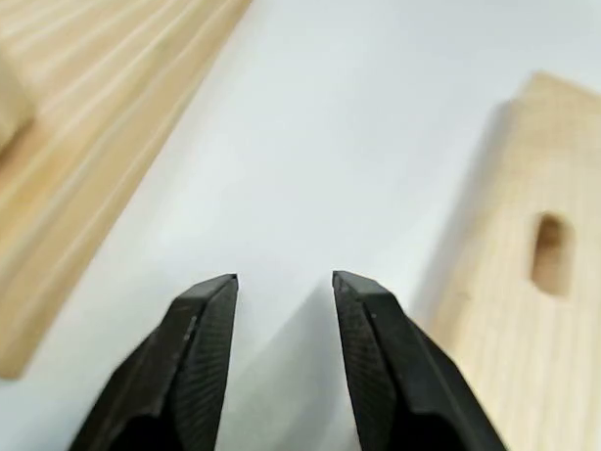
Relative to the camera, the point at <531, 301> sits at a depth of 10.0 cm.
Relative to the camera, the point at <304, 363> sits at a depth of 9.7 cm.
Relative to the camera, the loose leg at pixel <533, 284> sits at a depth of 10.5 cm.
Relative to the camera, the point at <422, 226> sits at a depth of 13.0 cm.
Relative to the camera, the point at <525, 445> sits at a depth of 7.7 cm.
